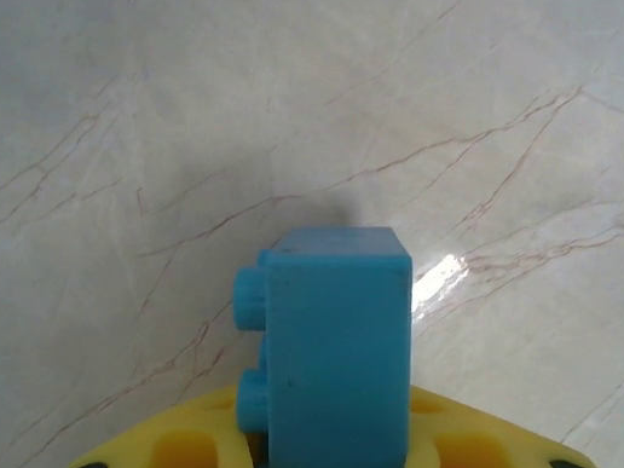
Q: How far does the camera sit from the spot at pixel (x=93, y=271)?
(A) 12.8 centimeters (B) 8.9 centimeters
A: (B) 8.9 centimeters
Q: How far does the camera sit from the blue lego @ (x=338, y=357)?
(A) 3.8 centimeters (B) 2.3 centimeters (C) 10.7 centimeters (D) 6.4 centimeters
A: (D) 6.4 centimeters
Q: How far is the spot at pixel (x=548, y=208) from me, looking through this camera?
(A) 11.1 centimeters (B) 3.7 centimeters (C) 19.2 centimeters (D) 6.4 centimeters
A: (A) 11.1 centimeters
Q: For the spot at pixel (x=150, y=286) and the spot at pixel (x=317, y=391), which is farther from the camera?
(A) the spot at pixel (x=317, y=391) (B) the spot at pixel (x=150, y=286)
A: (B) the spot at pixel (x=150, y=286)
